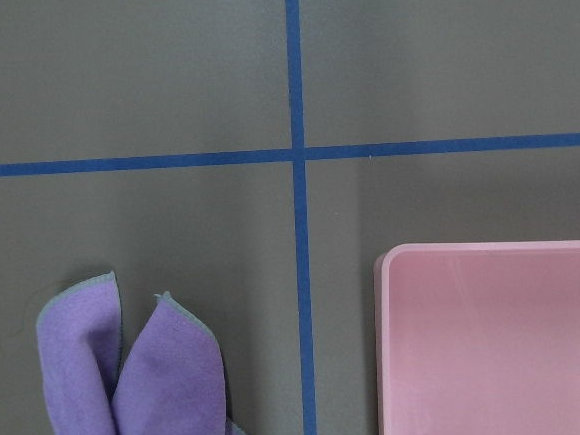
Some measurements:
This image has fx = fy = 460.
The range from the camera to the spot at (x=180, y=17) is 15 inches.
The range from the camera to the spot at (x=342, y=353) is 14 inches.
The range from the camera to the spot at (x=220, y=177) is 15 inches.
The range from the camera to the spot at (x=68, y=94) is 15 inches.
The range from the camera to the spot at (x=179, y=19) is 15 inches.
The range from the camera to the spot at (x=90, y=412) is 12 inches.
